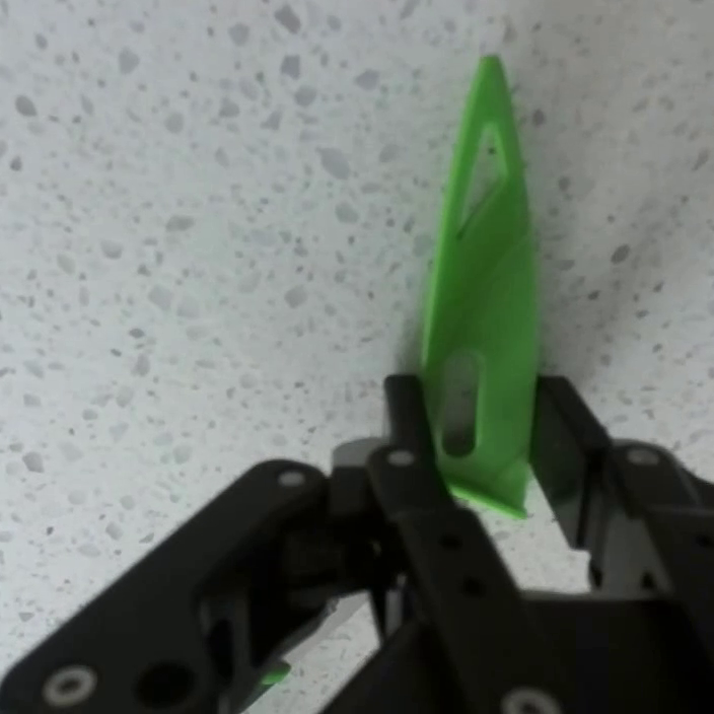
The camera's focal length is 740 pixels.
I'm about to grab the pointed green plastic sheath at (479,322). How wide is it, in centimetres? 2.3 centimetres wide.
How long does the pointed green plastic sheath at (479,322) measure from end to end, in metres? Probably 0.095 metres.
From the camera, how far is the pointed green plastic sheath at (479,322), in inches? About 6.2 inches from the camera.
